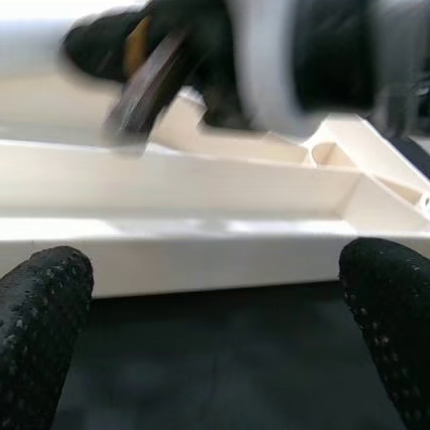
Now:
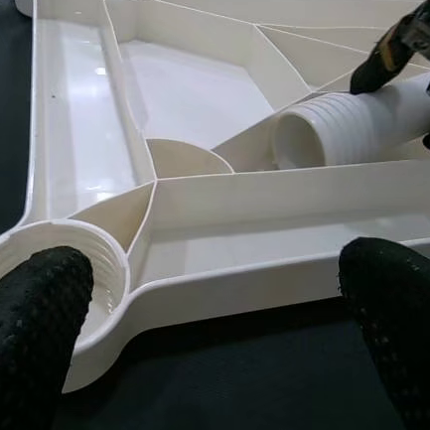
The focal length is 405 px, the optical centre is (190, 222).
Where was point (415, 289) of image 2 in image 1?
on the gripper
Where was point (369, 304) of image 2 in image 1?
on the gripper
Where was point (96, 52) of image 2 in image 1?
out of view
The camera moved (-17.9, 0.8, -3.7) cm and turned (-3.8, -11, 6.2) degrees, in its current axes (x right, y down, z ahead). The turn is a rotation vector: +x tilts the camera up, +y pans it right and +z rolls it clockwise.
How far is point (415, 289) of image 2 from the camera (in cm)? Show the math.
Match in image 1: it moves with the camera, so can't triangulate
Depth ≈ 7.2 cm
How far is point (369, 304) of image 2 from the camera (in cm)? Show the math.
Match in image 1: it moves with the camera, so can't triangulate
Depth ≈ 8.7 cm
